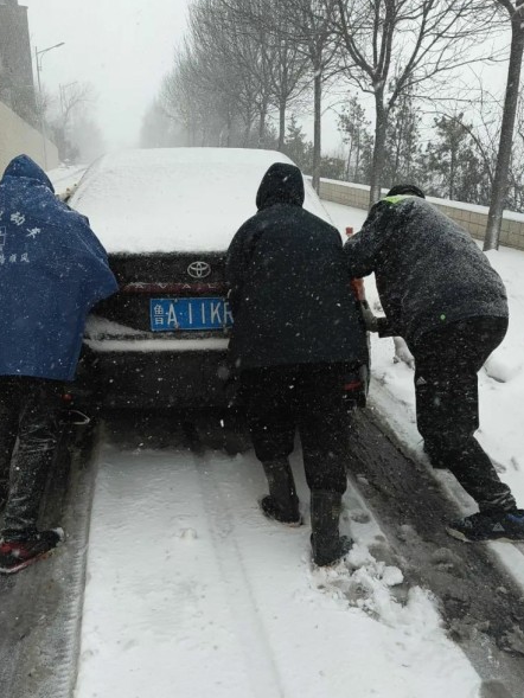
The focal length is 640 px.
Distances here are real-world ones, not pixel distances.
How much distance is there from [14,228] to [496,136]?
1429 cm

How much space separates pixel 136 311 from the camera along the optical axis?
3.22 meters

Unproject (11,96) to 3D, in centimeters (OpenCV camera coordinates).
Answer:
(-1743, -1744, 4523)

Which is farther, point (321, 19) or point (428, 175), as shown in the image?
point (428, 175)

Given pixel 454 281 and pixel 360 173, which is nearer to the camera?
pixel 454 281

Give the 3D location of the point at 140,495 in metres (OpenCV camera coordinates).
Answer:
(-0.63, 0.77, 3.26)

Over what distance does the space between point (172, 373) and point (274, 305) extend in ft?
2.46

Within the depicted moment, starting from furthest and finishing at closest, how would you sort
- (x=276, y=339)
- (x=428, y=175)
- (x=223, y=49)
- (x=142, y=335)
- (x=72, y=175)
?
(x=72, y=175), (x=223, y=49), (x=428, y=175), (x=142, y=335), (x=276, y=339)

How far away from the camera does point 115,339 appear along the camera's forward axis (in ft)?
10.5

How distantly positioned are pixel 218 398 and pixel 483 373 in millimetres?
2878

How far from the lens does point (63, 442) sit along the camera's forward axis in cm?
397

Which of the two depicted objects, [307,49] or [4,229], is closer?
[4,229]

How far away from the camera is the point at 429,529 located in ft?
10.1

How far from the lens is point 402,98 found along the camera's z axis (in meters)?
14.4

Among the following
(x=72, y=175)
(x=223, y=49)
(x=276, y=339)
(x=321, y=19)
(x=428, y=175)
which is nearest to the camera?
(x=276, y=339)

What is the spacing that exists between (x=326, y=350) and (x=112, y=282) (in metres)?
1.02

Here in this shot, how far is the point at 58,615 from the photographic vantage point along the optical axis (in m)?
2.39

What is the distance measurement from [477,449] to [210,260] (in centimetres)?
159

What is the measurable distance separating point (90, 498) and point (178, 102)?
51318 millimetres

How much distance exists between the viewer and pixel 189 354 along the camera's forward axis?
320 centimetres

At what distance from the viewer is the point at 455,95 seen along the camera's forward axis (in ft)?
46.8

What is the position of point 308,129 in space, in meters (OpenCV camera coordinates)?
(2.34, -11.00, 33.25)

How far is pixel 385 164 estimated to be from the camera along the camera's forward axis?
19725 millimetres
